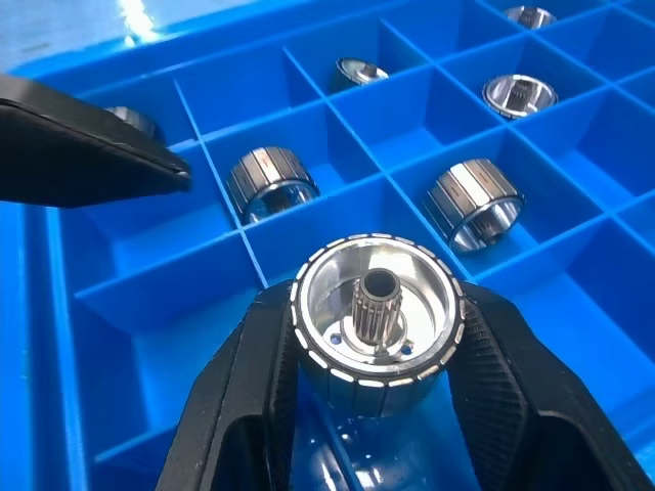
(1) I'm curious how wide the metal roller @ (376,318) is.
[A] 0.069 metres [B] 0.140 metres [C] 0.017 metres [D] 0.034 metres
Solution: D
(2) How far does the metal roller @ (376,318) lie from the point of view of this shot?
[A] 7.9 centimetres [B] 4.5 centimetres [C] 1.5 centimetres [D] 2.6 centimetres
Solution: A
